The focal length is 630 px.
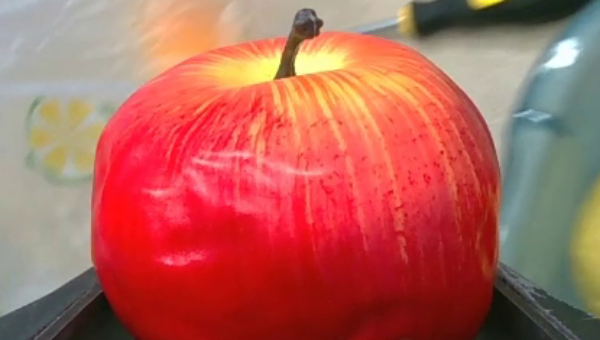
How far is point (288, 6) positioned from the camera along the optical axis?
39.9cm

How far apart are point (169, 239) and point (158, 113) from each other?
0.021 m

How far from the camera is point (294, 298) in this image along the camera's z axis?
8.7 cm

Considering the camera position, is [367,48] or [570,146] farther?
[570,146]

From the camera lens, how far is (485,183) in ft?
0.326

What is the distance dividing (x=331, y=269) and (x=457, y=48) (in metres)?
0.273

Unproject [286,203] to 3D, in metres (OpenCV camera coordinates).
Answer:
(-0.002, 0.005, 0.086)

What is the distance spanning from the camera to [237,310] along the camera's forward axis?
8.8 cm

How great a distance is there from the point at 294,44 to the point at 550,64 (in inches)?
5.68

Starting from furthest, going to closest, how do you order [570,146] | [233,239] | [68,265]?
[68,265] > [570,146] > [233,239]

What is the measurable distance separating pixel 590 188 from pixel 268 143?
0.184 metres

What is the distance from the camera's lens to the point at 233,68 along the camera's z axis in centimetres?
10.9

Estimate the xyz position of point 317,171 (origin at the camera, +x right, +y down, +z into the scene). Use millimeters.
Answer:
(2, 0, 87)

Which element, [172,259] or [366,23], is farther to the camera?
[366,23]

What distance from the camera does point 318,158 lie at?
8.8 cm

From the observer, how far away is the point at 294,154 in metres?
0.088

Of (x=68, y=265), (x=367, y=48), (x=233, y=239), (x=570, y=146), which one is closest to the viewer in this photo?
(x=233, y=239)

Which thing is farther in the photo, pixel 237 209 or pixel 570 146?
pixel 570 146

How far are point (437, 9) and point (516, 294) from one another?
24.2 cm

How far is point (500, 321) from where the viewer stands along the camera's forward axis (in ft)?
0.376

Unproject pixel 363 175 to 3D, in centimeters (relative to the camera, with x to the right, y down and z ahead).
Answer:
(0.9, 0.1, 8.8)

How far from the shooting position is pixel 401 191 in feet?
0.292

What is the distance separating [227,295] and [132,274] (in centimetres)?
1.6
